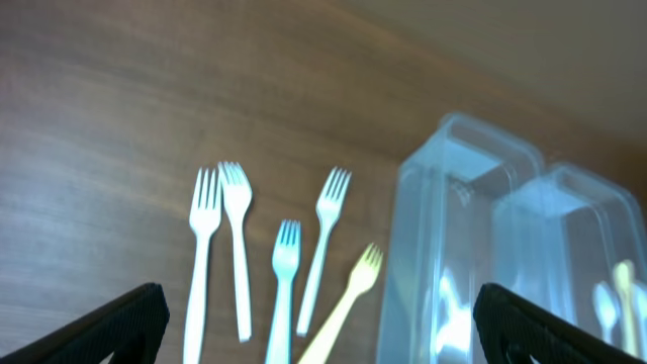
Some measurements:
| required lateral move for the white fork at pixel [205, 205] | Left |
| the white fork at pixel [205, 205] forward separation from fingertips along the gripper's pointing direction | 7.9 inches |
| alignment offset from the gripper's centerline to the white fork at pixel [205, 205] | 4.4 inches to the left; 3.3 inches down |
